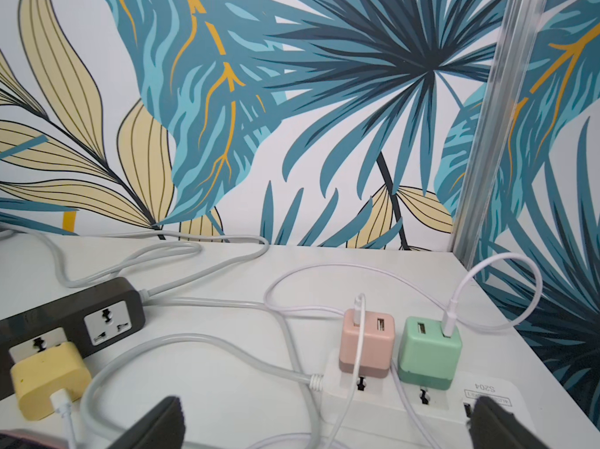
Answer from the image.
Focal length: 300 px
Input: Which way should I jog the tool to line it up with the pink charger, left or right?
Output: Right.
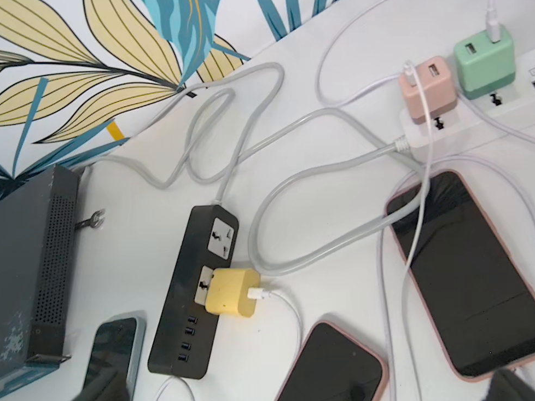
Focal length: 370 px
Input: Which way should I jog the tool to line it up with the black power strip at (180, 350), left or right?
Output: Left.
